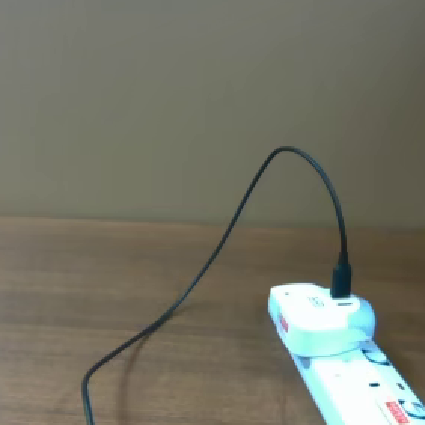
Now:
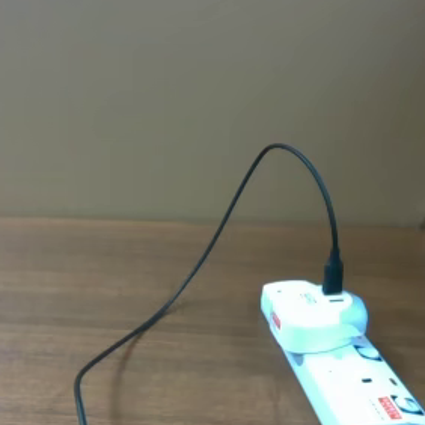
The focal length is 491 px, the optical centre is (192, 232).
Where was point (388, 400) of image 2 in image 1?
[395, 404]
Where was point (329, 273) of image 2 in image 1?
[337, 277]
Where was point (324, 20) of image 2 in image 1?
[334, 23]
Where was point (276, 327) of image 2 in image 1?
[284, 330]
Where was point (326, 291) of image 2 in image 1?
[334, 295]
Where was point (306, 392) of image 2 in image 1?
[313, 396]
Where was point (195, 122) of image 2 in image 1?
[203, 124]
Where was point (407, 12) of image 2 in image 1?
[417, 16]
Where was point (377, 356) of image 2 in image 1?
[385, 360]
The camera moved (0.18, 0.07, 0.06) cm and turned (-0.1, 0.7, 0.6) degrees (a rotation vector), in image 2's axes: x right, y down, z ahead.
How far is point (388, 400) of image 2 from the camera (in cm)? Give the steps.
In image 1: (395, 404)
Lens distortion: small
Without the rotation = (395, 404) rotated by (0.1, -0.7, -0.6) degrees = (390, 400)
Shift in x = 390 - 388 = 2 px, too small to triangulate
Depth ≈ 32.3 cm
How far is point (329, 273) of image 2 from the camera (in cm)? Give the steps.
In image 1: (337, 277)
Lens distortion: small
Without the rotation = (337, 277) rotated by (0.1, -0.7, -0.6) degrees = (331, 274)
Shift in x = 331 - 329 = 2 px, too small to triangulate
Depth ≈ 37.0 cm
